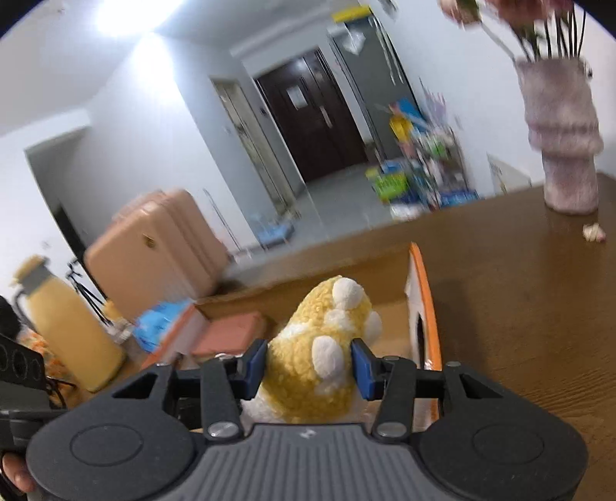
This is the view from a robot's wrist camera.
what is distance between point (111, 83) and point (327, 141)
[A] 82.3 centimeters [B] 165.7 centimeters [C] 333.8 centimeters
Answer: C
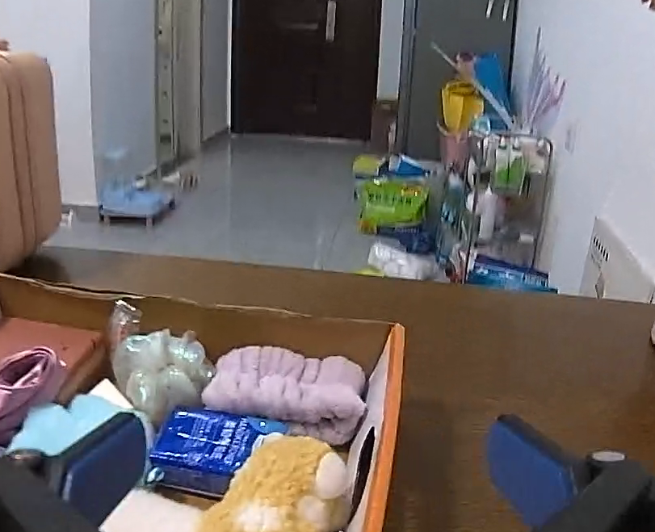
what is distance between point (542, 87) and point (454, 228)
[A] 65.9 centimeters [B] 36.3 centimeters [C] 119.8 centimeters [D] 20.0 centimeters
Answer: A
